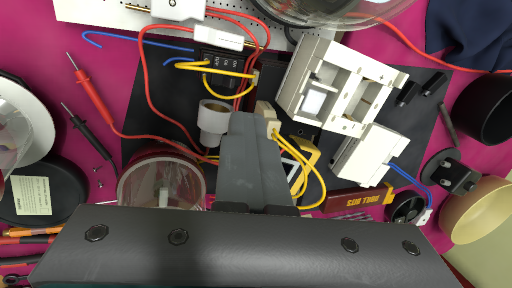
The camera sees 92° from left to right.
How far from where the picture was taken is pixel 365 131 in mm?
234

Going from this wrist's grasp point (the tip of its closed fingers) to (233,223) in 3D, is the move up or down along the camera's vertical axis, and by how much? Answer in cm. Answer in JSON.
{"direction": "down", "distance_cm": 2.8}

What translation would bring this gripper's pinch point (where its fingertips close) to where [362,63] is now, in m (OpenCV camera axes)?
(0.092, -0.057, 0.046)

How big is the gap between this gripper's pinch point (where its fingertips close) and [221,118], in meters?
0.102

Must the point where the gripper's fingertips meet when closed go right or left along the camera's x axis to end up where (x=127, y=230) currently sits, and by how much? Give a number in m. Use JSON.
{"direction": "left", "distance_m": 0.023}

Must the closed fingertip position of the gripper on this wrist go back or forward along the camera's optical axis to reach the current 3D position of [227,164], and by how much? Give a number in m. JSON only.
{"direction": "back", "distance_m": 0.053}

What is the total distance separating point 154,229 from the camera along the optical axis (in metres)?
0.059

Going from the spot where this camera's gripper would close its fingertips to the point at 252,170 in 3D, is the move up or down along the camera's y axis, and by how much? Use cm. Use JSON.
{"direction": "down", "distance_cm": 1.8}

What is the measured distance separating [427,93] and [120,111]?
371mm

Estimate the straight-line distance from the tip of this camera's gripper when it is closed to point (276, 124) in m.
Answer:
0.069

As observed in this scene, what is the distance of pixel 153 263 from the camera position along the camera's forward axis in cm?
5.2

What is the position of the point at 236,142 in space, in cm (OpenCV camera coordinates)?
(-0.9, -0.1, 11.4)

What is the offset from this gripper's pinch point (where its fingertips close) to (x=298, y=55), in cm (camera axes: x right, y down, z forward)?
(4.5, -7.2, 6.9)

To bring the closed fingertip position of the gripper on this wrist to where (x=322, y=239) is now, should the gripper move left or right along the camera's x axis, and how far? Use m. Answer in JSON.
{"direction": "right", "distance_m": 0.024}

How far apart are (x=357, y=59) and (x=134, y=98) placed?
211 mm

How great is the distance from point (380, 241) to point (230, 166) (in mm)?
57

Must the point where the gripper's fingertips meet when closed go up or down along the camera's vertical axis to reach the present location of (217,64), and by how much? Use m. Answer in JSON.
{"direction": "up", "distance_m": 0.066}

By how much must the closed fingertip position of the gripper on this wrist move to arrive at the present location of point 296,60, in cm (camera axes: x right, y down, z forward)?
(4.3, -6.8, 7.0)

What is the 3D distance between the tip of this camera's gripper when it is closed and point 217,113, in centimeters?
10.0

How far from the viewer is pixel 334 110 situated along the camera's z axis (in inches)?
8.44
